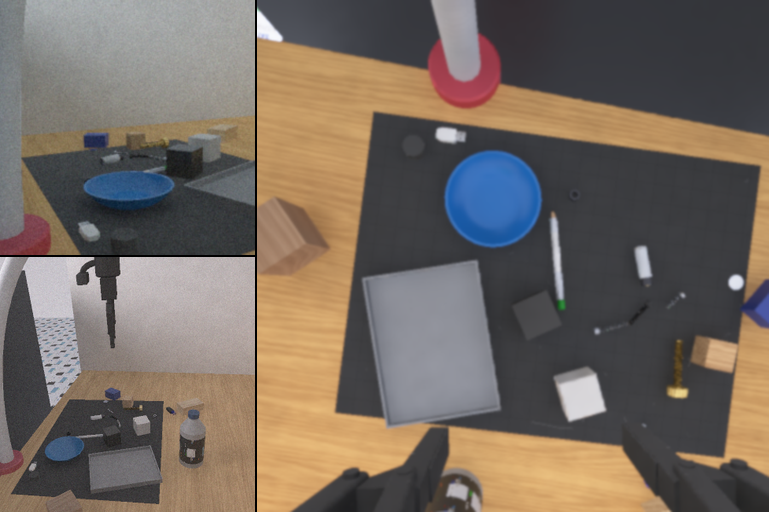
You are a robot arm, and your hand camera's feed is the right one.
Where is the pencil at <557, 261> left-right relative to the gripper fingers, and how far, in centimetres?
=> 5.1 cm right.
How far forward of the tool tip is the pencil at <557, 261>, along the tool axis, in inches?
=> 13.2 in.
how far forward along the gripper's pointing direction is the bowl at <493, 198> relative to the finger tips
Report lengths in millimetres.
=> 339 mm.
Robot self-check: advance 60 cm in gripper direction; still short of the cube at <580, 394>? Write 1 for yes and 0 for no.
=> 0
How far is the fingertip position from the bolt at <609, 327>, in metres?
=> 0.359 m.
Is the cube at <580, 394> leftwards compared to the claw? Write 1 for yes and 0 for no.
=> 0
